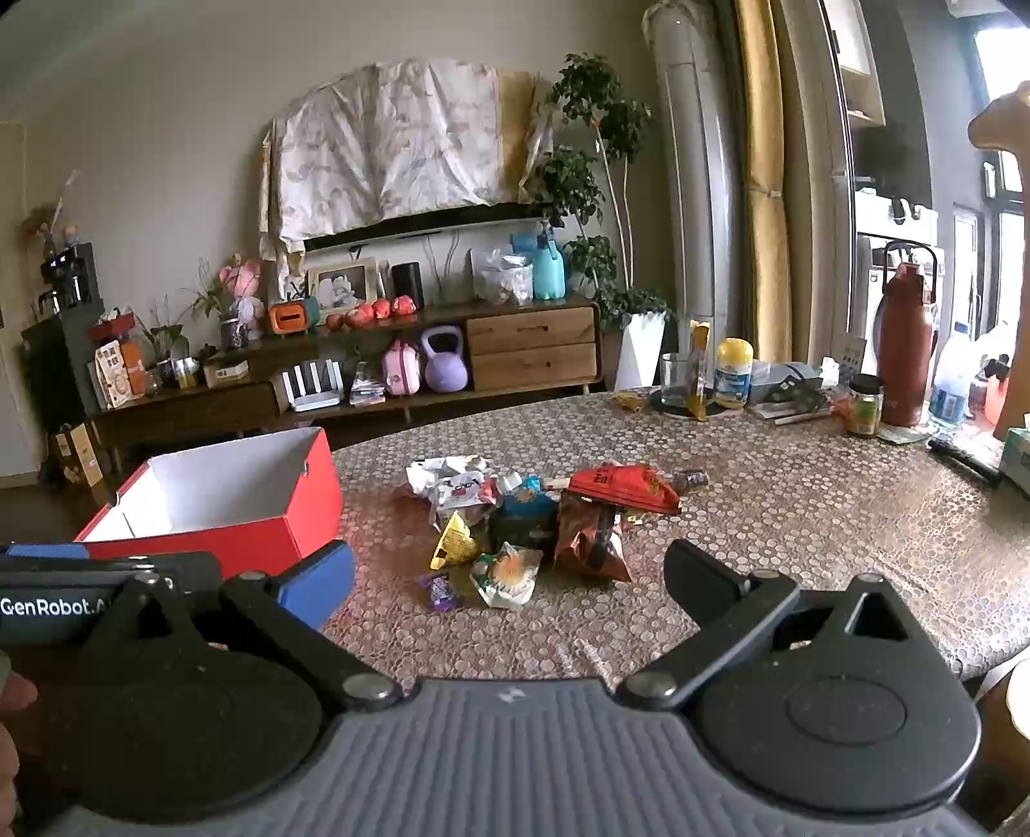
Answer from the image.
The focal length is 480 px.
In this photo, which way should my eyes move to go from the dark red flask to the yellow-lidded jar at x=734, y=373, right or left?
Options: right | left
left
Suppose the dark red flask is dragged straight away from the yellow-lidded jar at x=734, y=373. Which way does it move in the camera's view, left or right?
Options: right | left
right
